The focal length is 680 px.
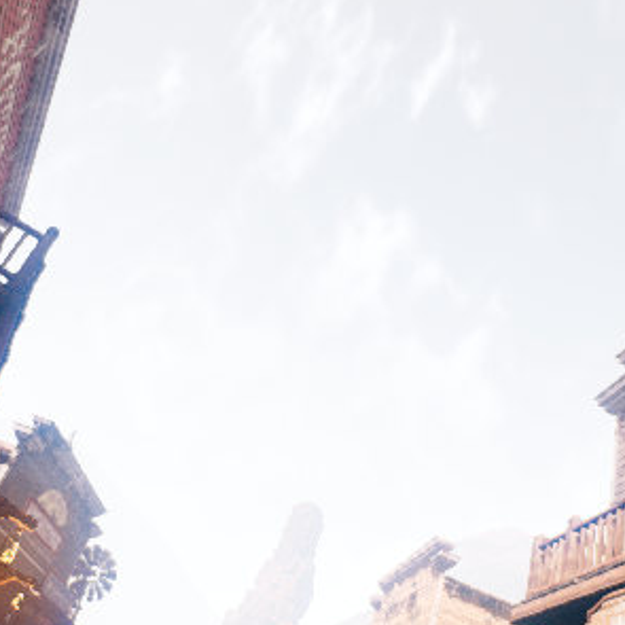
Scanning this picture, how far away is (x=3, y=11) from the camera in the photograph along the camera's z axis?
11.2 meters

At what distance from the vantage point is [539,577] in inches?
420

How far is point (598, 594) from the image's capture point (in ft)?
28.3

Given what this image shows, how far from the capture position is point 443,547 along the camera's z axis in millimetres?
30381

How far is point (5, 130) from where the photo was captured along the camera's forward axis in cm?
1536

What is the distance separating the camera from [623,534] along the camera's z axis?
350 inches

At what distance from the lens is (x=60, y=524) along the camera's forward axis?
26878mm

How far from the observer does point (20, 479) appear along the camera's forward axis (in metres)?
22.7

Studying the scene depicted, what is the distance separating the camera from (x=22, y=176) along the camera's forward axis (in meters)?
18.8
